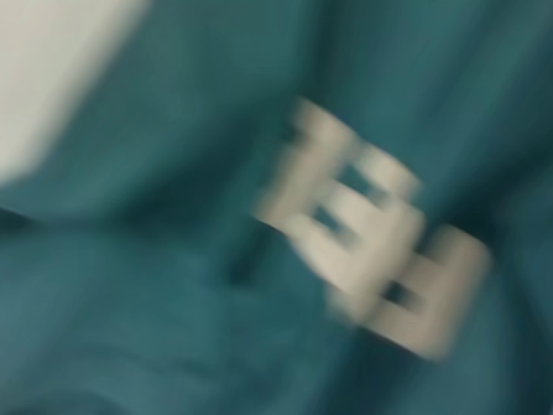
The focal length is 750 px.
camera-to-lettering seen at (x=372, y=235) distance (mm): 279
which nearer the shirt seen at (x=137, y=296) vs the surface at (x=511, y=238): surface at (x=511, y=238)
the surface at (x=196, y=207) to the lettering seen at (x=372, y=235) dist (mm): 97
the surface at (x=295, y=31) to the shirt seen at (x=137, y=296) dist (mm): 143
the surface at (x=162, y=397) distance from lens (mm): 319
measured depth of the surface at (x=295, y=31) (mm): 326
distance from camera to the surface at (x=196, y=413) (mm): 307
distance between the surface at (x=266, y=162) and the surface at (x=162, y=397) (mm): 108
